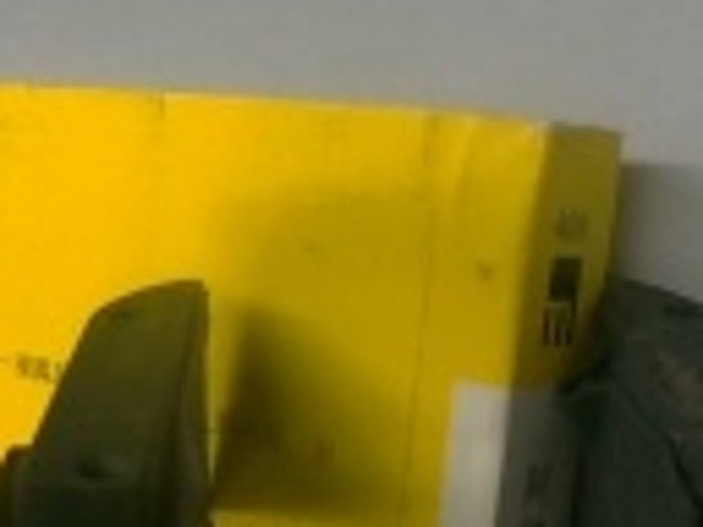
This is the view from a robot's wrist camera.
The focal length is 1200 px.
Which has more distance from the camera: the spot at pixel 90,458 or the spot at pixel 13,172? spot at pixel 13,172
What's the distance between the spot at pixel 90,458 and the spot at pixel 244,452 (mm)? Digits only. 28
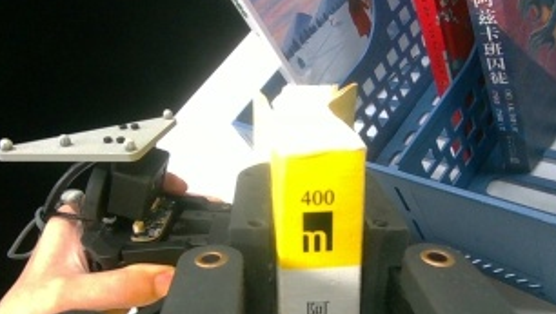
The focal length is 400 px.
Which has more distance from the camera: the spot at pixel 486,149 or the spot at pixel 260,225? spot at pixel 486,149
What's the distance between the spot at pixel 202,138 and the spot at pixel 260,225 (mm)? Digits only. 469
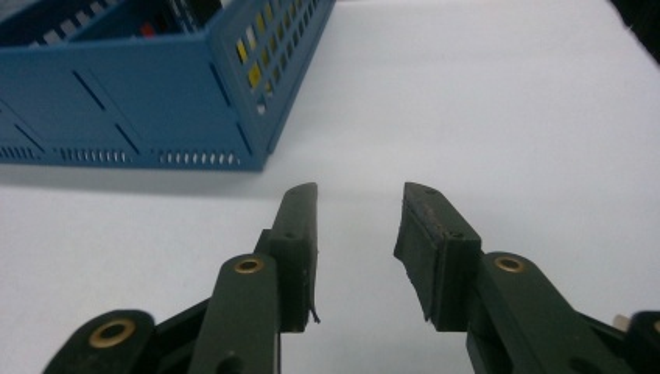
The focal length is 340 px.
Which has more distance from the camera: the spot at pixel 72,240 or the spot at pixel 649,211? spot at pixel 72,240
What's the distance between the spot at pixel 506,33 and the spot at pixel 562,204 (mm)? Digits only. 181
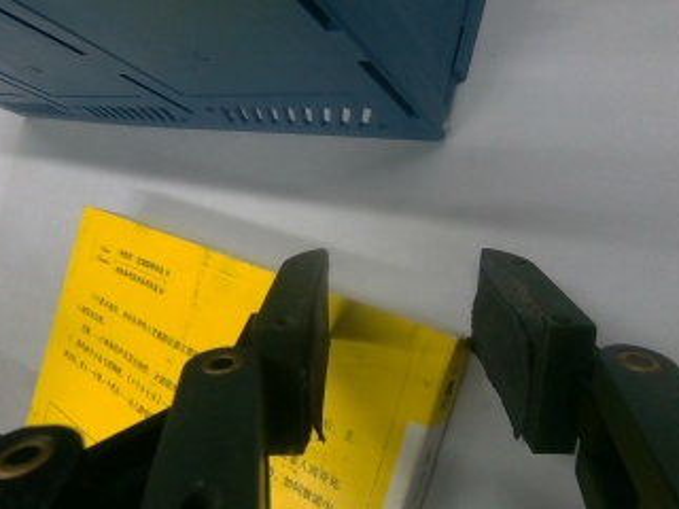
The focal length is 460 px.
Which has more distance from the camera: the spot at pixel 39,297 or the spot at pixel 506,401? spot at pixel 39,297
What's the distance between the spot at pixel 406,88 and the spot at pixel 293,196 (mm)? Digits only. 60
